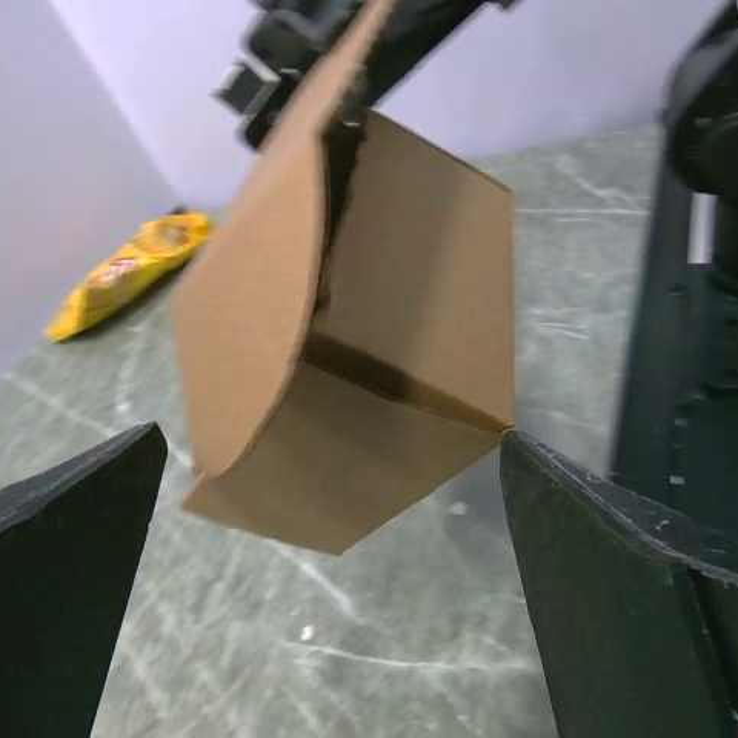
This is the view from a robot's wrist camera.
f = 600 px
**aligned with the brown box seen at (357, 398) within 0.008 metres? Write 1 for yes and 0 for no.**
0

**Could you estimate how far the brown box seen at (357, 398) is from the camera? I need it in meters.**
0.136

